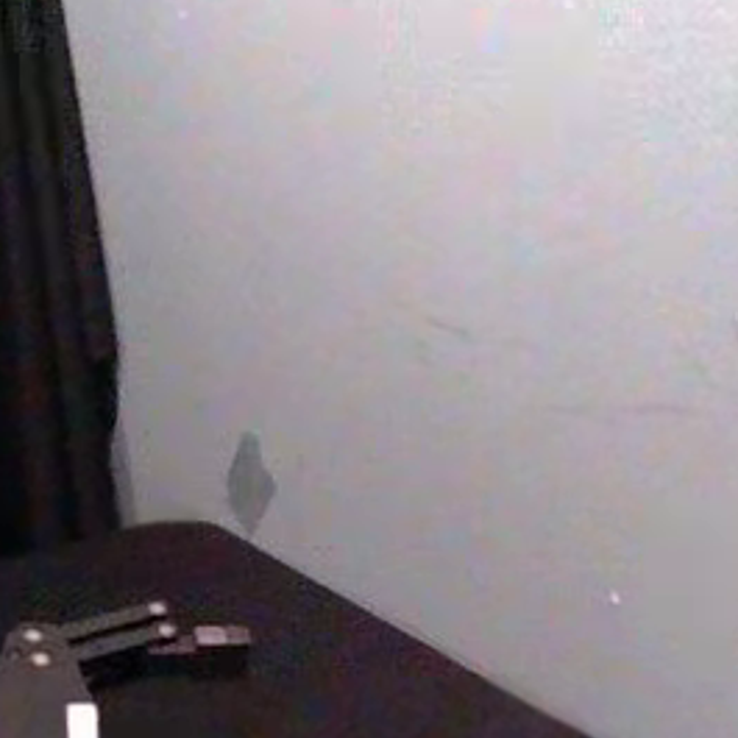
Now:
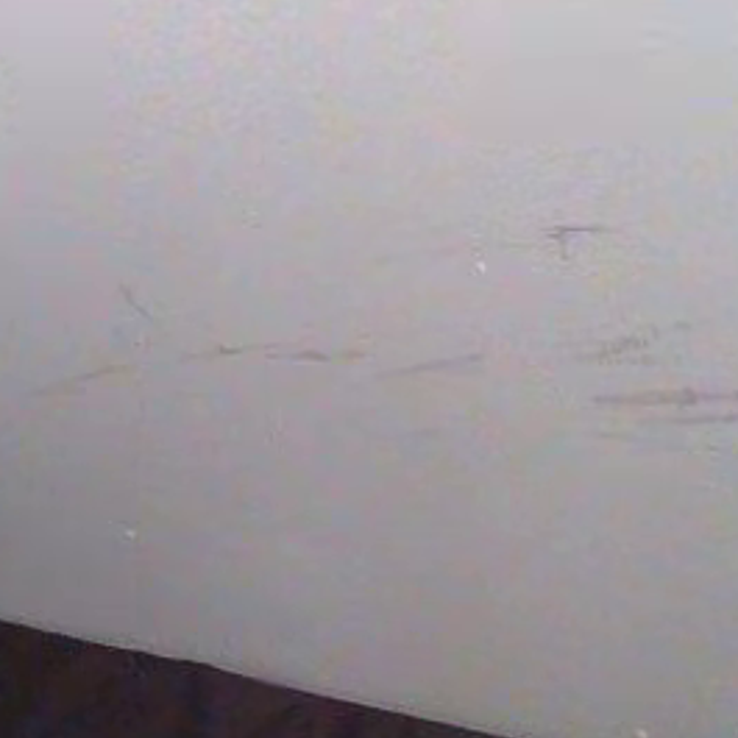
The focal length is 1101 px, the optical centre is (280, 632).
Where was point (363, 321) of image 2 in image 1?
out of view
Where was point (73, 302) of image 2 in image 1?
[655, 319]
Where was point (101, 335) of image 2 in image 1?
[678, 367]
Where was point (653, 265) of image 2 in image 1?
out of view
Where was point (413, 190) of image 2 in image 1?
out of view
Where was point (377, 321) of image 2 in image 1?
out of view
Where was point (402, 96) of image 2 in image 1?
out of view
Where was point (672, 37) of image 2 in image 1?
out of view
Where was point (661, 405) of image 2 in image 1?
out of view
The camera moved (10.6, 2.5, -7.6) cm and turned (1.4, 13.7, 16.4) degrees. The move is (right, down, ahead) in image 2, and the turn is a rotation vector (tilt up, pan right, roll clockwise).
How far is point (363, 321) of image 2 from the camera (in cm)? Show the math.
Match in image 1: out of view, so can't triangulate
Estimated depth ≈ 44.5 cm
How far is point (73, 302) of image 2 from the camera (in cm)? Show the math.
Match in image 1: (655, 319)
Lens distortion: small
Corrected for the turn = (655, 319) rotated by (-1.4, -13.7, -16.4) degrees = (287, 308)
Shift in x = 287 - 73 = 214 px
Pixels from centre = 287 - 280 = 7 px
Depth = (focal length * move right - pixels from centre * move ahead) / shift = (1101 * 10.6 - 7 * (-7.6)) / 214 = (11670.6 - (-53.2)) / 214 = 11723.8 / 214 = 54.8 cm
